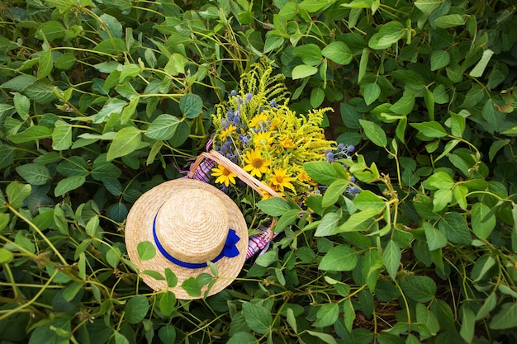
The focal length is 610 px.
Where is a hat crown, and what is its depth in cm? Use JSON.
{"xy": [192, 225], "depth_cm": 152.0}
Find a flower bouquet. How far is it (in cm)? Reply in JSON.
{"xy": [265, 147], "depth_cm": 156.1}
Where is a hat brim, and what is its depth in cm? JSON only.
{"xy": [158, 261], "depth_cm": 160.2}
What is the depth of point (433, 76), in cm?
169.8
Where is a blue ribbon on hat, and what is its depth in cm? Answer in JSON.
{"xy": [225, 252], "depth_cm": 163.3}
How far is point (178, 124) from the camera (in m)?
1.616
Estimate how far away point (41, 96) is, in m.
1.675
